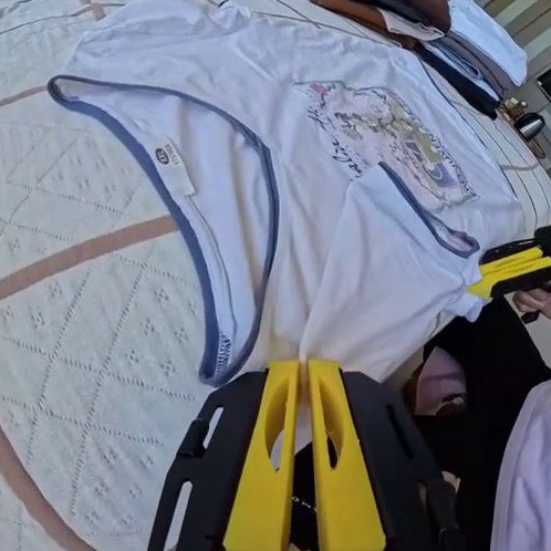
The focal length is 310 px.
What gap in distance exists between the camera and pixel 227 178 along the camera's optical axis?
0.200 meters

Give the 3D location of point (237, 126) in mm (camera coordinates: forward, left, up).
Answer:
(227, 29, 113)

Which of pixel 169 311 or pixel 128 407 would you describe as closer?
pixel 128 407

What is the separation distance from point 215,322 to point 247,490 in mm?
104

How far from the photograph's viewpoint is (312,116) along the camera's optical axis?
10.82 inches

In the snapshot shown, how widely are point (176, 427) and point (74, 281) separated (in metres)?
0.091

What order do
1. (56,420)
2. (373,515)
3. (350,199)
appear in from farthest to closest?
(350,199) > (56,420) > (373,515)

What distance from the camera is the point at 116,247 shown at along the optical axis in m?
0.157

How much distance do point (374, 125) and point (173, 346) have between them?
30.7cm

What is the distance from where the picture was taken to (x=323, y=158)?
25.2cm

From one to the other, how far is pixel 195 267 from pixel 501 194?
521 mm

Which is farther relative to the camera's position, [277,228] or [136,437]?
[277,228]

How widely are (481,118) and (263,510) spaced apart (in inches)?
36.34

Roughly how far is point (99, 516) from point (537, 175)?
3.603 feet

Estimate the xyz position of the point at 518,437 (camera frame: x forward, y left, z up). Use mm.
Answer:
(284, -317, -186)

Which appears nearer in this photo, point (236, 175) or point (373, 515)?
point (373, 515)

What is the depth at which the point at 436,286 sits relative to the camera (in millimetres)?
244

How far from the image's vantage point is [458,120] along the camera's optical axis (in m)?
0.507

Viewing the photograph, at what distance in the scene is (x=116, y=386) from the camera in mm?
131

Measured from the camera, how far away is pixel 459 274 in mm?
263

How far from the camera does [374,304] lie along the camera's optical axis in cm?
20.8

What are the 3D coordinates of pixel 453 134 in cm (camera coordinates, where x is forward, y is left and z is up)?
(44.7, -27.8, 24.8)

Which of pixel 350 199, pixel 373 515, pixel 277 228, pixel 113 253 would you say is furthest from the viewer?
pixel 350 199
